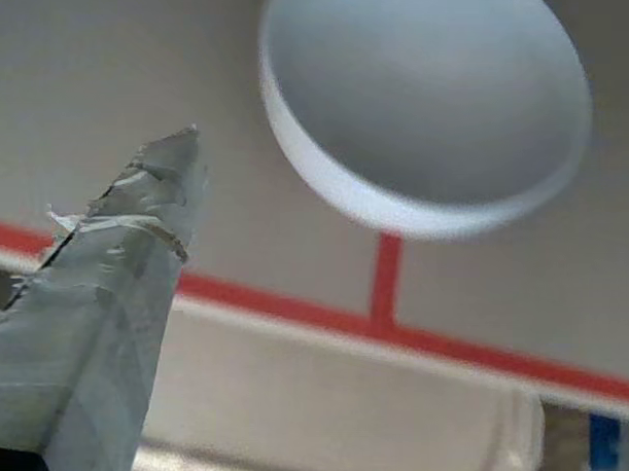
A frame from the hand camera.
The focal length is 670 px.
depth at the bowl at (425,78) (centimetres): 26
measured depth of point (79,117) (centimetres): 24
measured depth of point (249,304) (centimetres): 23
